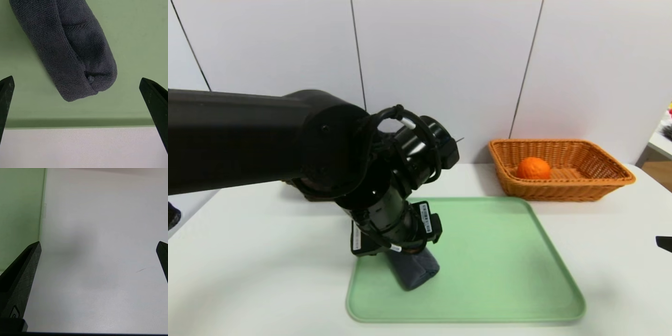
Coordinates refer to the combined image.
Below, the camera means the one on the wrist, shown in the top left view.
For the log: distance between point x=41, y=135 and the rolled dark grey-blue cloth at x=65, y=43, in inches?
Just about 5.6 inches.

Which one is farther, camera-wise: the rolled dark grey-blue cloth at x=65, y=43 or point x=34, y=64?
Point x=34, y=64.

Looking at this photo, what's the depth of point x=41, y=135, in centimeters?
Somewhere near 22.4 centimeters.

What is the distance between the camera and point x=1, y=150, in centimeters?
Around 21.3 centimeters.

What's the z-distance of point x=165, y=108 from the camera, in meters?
The depth is 0.098 meters.

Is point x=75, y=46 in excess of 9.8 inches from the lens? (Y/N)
N

